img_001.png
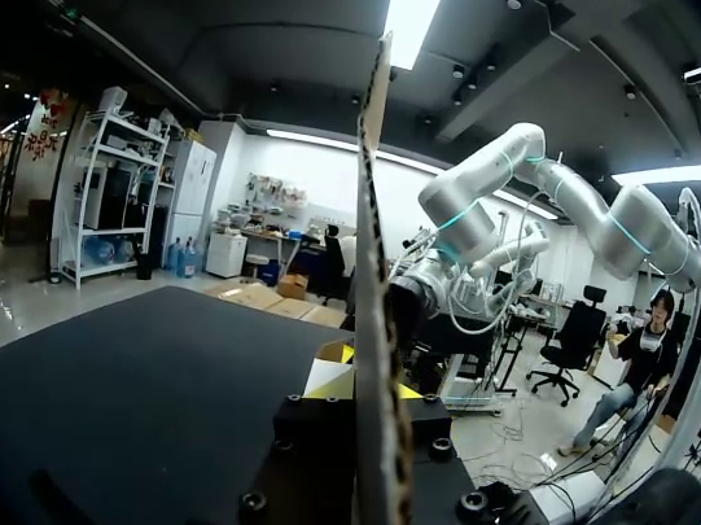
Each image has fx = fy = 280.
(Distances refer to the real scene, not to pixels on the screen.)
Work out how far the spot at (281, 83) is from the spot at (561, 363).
5.63 m
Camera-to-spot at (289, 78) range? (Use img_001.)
3.74 m
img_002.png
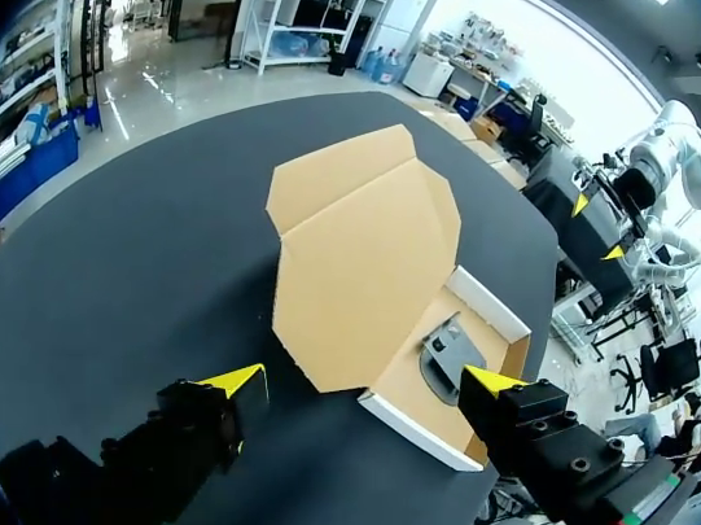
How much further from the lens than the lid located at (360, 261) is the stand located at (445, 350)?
0.07 m
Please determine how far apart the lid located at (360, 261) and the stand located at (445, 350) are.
0.15 m
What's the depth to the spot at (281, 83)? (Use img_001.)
3.96 m
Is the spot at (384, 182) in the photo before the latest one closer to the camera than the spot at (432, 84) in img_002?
no
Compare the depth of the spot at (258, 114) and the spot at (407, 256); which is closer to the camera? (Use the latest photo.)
the spot at (407, 256)
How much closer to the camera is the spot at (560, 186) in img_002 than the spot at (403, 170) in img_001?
4.01 m
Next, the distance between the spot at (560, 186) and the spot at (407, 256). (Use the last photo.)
1.16 m
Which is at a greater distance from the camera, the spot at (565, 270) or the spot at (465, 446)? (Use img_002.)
the spot at (565, 270)
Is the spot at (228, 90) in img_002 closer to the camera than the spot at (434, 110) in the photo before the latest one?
yes
